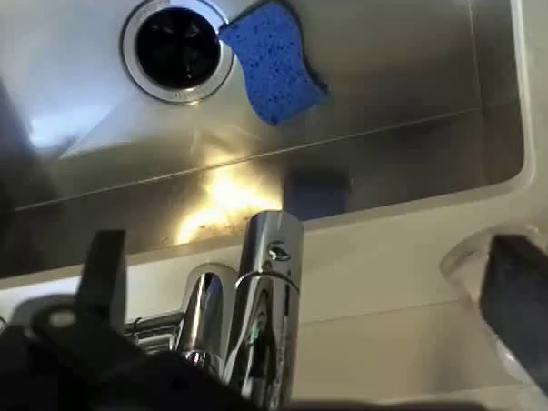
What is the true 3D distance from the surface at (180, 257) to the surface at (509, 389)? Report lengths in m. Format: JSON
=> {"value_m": 0.282}
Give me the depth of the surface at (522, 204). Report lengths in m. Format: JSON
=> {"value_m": 0.562}
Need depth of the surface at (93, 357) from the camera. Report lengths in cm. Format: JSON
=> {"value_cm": 10.3}
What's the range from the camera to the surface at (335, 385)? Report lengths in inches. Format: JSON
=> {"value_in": 22.6}
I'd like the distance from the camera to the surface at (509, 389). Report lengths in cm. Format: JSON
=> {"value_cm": 53.6}
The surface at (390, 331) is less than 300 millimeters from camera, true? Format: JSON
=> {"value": false}
